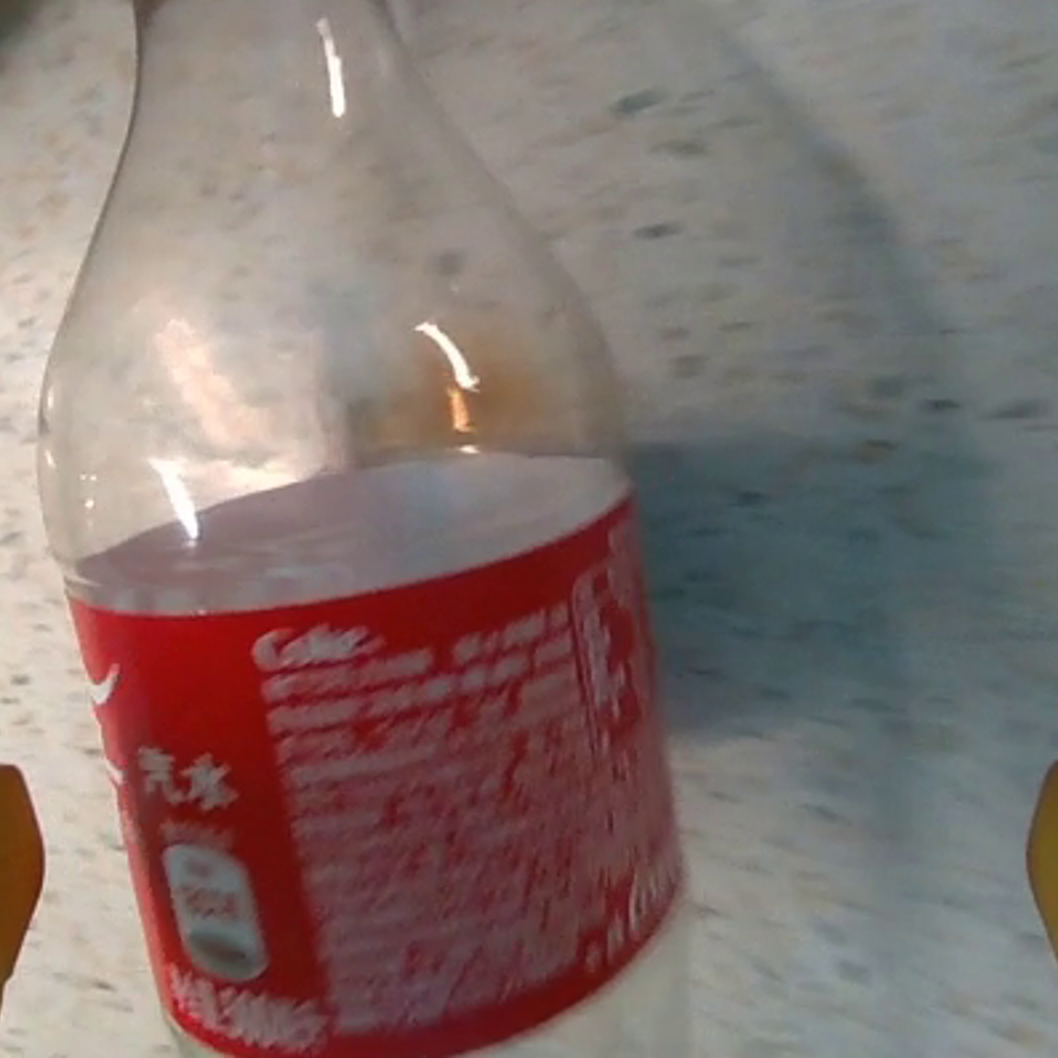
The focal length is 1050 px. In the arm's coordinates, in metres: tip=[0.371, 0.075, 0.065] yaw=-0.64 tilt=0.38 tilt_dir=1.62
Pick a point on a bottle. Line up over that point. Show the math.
Bottle: at (467, 670)
Where the gripper would land: (531, 816)
Offset right in the image ≈ -0.005 m
Offset up in the image ≈ 0.015 m
Image right, in the arm's axes = (cos(yaw), sin(yaw)) = (cos(-0.64), sin(-0.64)) = (0.802, -0.597)
Image up, in the arm's axes = (-sin(yaw), cos(yaw)) = (0.597, 0.802)
Move = offset right × image right + offset up × image up = -0.005 × (0.802, -0.597) + 0.015 × (0.597, 0.802) = (0.005, 0.015) m
Goal = tip + move = (0.371, 0.075) + (0.005, 0.015) = (0.376, 0.090) m
Distance to move = √(0.005² + 0.015²) = 0.016 m
Lined up to begin with (within 0.02 m)? 0.016 < 0.02, so yes
